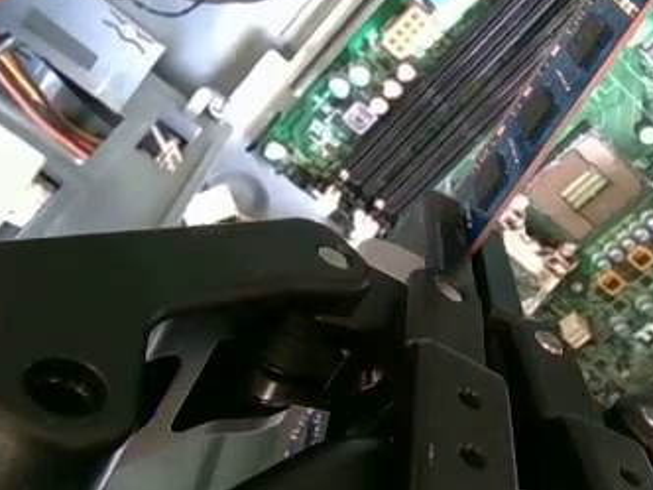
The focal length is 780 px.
[INFO] pixel x=376, y=361 vs the ram at x=565, y=89 nearer: Pixel x=376, y=361
[INFO] sensor-to-pixel x=138, y=294 distance: 88 mm
[INFO] closer to camera (pixel x=593, y=284 vs pixel x=54, y=248): Pixel x=54, y=248
[INFO] measured depth of pixel x=498, y=361: 117 mm
[INFO] line length pixel x=356, y=394 to the ram at x=565, y=89: 68 mm
